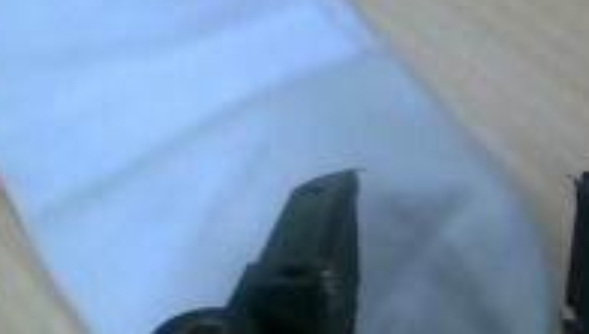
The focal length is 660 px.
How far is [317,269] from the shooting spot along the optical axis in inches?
2.86

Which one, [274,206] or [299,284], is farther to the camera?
[274,206]

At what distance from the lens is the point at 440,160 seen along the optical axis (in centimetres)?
13.4

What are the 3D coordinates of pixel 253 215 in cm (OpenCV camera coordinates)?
(-0.8, 1.1, 14.4)

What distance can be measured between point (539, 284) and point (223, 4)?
0.103m

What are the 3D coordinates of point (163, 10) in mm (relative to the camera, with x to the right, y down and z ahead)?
(-31, -38, 170)

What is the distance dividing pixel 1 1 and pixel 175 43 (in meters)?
0.049

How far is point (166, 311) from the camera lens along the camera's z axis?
143mm

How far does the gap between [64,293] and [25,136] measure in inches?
1.59

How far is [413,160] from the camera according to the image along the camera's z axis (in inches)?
5.30

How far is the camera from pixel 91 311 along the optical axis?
5.81 inches

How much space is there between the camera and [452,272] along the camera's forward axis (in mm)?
98

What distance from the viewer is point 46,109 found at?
0.169m

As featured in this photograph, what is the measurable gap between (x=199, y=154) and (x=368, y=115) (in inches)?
1.54

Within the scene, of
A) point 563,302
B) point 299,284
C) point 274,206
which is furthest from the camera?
point 274,206

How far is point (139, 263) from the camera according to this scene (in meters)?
0.148

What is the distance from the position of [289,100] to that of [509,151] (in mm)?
51

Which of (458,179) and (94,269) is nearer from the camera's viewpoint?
(458,179)

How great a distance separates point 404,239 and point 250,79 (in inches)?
2.71

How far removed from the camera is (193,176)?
15.2 centimetres

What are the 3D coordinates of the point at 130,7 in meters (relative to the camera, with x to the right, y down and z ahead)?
(-0.040, -0.039, 0.173)

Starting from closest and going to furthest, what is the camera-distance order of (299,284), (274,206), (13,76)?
1. (299,284)
2. (274,206)
3. (13,76)

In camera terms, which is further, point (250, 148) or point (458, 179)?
point (250, 148)
